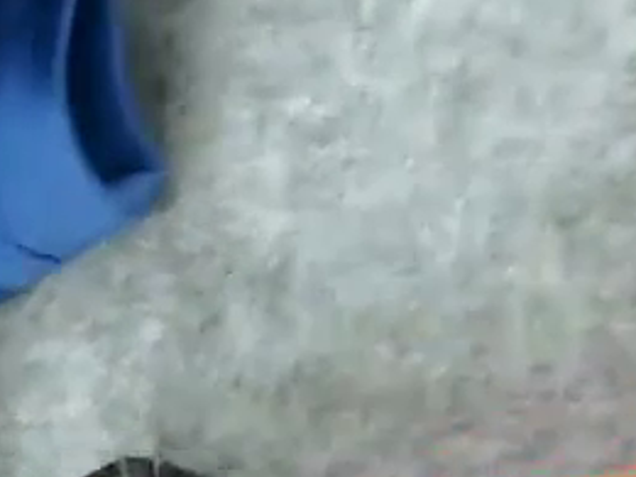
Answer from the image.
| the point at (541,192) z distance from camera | 124 mm |
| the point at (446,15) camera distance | 122 mm |
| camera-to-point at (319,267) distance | 126 mm |
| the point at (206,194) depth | 125 mm |
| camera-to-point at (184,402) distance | 125 mm |
